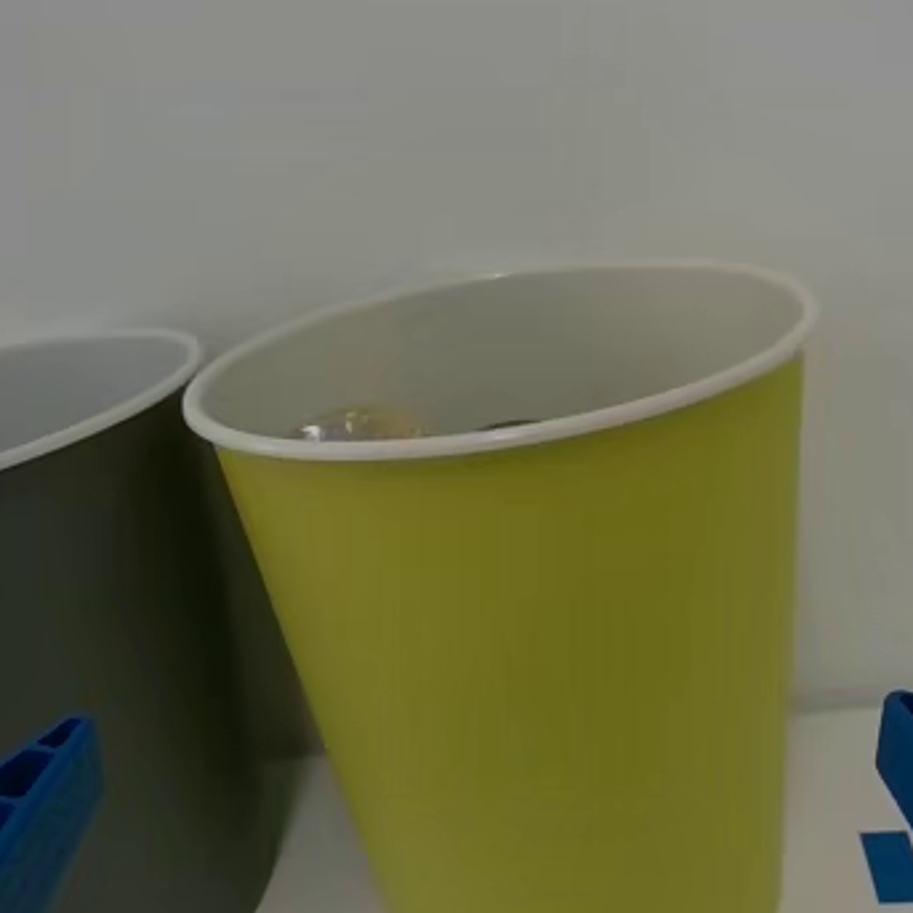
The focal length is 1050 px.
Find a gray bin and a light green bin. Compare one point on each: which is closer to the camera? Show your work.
Gray bin: at (41, 696), depth ≈ 33.8 cm
Light green bin: at (552, 696), depth ≈ 29.6 cm
Compare the depths: 29.6 < 33.8
Closer: light green bin
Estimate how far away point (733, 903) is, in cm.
35.5
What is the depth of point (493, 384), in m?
0.429
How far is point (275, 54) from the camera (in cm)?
41.9
